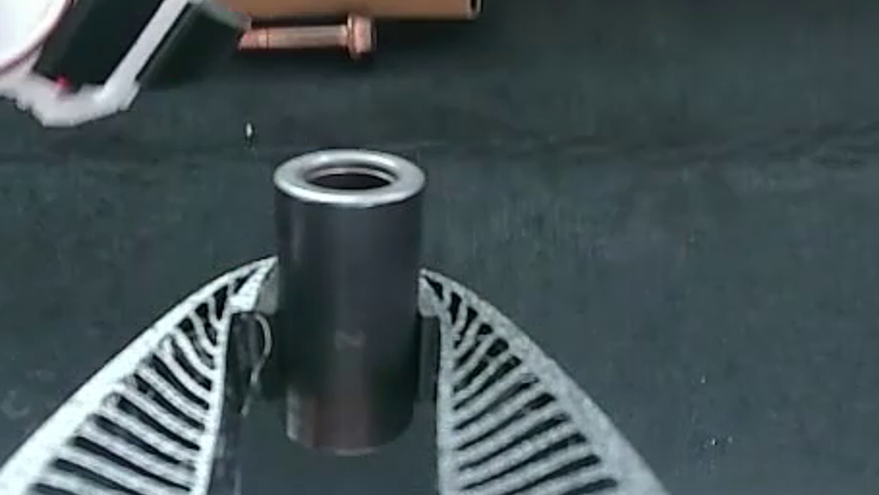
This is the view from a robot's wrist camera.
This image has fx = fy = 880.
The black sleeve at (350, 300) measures 2 cm across.
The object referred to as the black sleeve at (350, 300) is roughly 4 cm long.
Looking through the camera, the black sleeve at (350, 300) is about 11 cm away.
